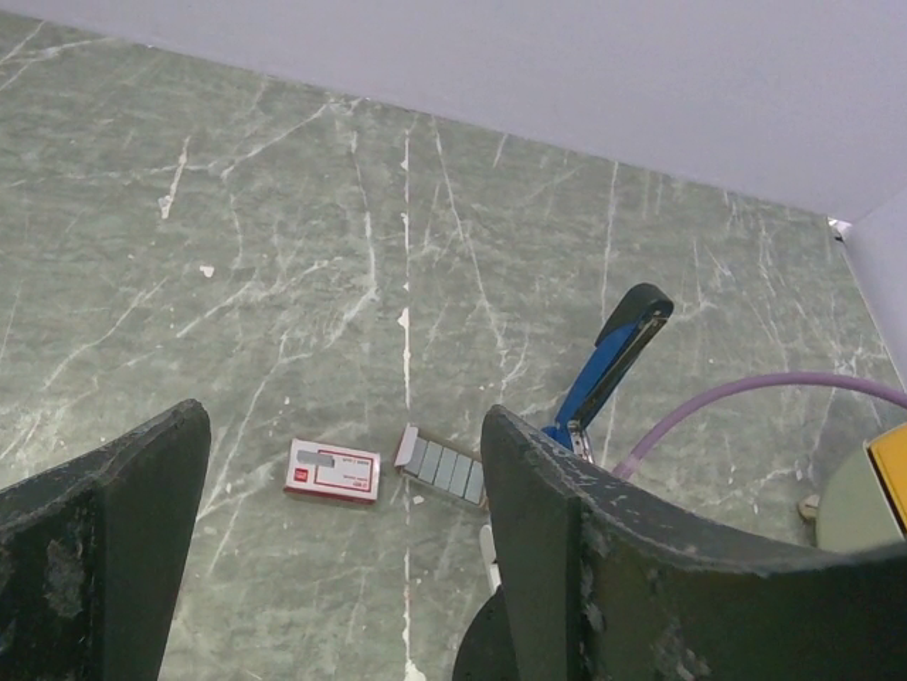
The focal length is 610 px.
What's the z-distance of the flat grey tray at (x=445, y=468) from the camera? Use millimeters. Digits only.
490

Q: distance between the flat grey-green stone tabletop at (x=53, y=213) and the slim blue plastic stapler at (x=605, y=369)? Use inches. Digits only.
18.5

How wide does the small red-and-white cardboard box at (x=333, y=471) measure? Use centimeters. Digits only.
3.7

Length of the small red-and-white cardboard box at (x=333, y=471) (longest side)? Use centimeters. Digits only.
6.8

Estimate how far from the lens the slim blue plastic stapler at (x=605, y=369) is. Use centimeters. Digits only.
46.7

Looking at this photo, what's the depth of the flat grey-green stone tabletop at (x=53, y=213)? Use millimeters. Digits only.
516

